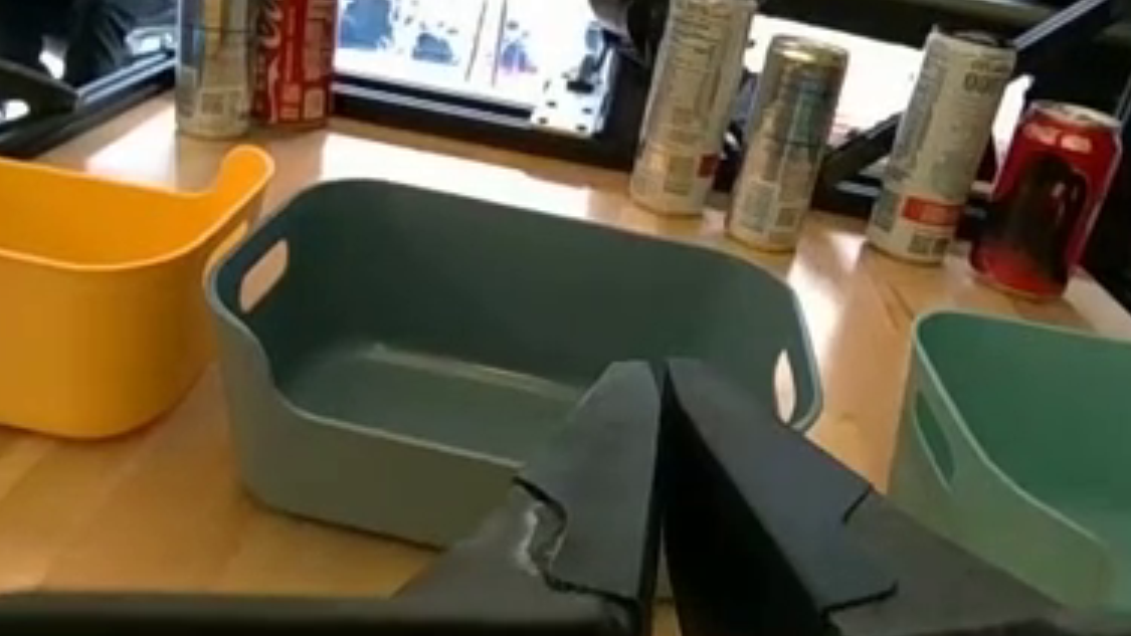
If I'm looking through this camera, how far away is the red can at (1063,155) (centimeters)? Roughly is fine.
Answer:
It's 63 centimeters away.
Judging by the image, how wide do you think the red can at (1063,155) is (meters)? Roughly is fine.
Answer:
I'd say 0.06 meters.
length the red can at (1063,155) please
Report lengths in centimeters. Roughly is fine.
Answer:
Maybe 13 centimeters.
